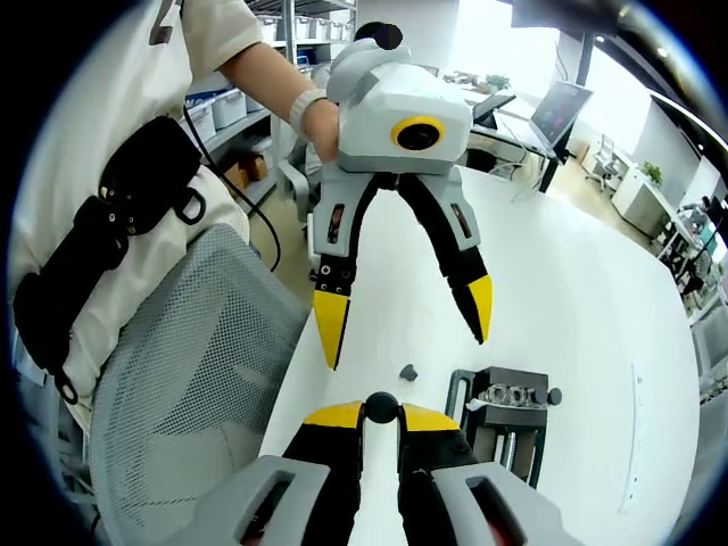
Question: Is the small dark stopper seen at (382, 407) less than 2 inches from the camera? True or false?
Answer: False.

Question: Can you tell how far the spot at (424, 174) is from the camera?
Answer: 6.0 inches.

Question: Depth estimate for the spot at (339, 228), please.
Answer: 5.5 inches.

Question: Check whether the distance from the camera to the spot at (460, 222) is below 4 inches. True or false?
Answer: False.

